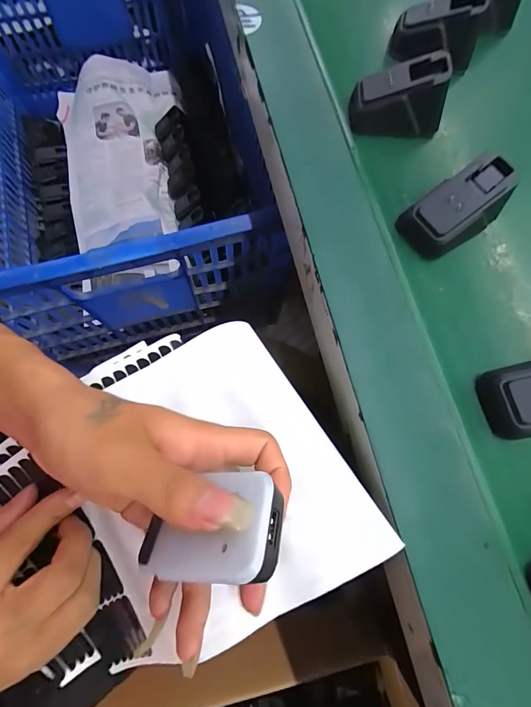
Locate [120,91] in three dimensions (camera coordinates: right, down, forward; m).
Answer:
(-0.286, -0.512, 0.624)

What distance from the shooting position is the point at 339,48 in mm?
1055

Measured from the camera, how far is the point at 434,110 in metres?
0.249

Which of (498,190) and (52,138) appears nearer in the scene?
(498,190)

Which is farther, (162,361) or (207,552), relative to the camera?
(162,361)

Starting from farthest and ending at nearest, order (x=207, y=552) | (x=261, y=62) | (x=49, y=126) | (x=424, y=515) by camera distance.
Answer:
1. (x=49, y=126)
2. (x=261, y=62)
3. (x=424, y=515)
4. (x=207, y=552)

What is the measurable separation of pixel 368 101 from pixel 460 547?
0.302 meters

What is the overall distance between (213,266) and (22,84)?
73.8 cm

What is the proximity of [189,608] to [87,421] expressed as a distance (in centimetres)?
10.1

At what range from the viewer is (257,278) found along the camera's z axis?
57.0 cm

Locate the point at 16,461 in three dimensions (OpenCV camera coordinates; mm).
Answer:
(-183, 79, 243)

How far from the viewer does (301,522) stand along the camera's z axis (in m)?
0.192

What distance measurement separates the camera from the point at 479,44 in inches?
12.03

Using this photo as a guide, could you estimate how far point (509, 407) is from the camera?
20.8 cm

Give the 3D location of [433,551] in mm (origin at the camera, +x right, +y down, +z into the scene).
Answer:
(95, 112, 203)

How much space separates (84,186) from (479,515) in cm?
73.0

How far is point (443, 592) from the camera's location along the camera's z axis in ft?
0.637

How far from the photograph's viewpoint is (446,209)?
0.739ft

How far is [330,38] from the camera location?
99.9 cm

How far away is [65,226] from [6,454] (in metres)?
0.548

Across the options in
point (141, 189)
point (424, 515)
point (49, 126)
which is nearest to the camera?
point (424, 515)

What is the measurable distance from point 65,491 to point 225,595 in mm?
122
